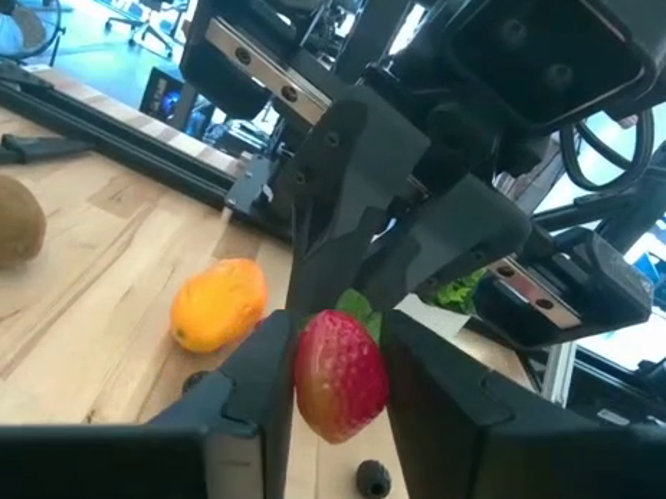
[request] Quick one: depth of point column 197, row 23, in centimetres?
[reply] ~15.1 cm.
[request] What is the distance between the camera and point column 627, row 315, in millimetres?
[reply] ~165 mm.
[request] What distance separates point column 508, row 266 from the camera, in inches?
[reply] ~6.7 in.
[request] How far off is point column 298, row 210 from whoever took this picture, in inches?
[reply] ~6.5 in.
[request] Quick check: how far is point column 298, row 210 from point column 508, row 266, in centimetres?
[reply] ~7.8 cm.
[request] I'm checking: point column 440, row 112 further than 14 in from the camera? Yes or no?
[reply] No.
